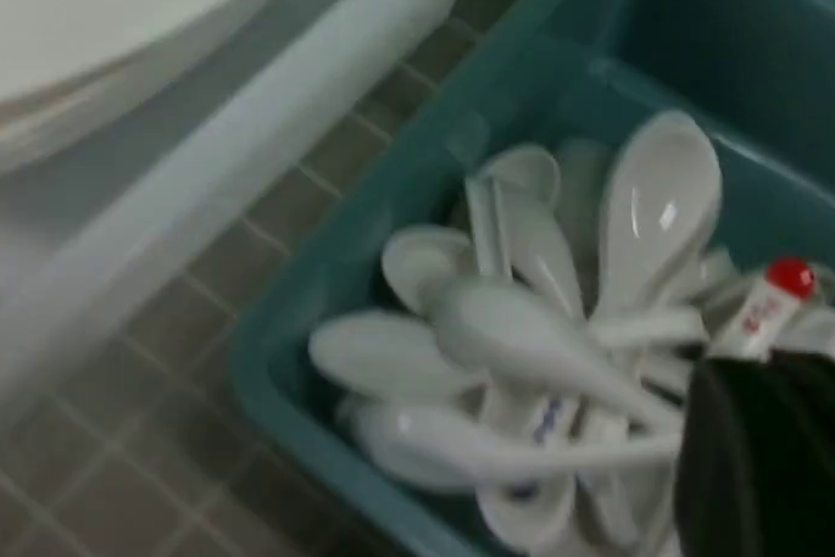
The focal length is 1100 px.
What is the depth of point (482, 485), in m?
0.408
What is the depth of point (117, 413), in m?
0.467
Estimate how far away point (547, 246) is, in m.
0.457
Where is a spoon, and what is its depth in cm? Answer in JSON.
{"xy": [422, 441], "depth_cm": 40.7}
